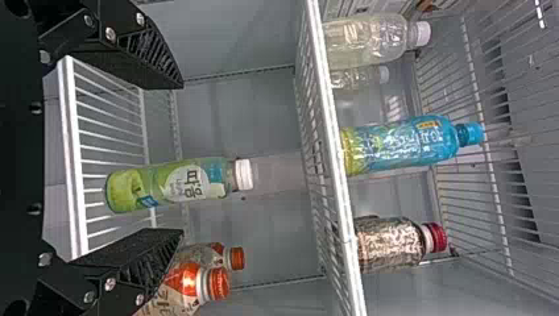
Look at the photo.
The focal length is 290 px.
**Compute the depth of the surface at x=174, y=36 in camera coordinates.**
0.448 metres.

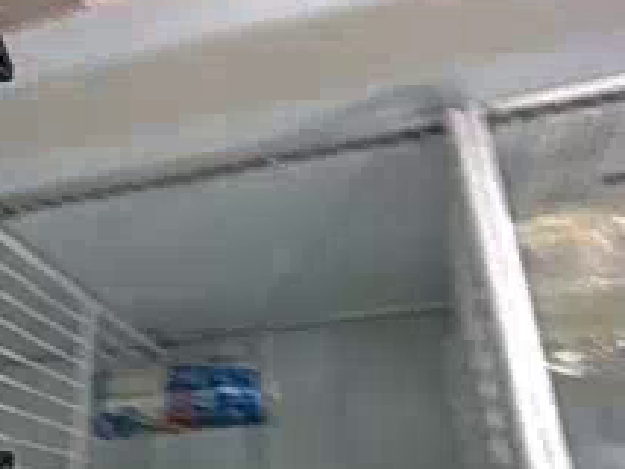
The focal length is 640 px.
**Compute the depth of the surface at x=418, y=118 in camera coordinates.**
0.335 metres.

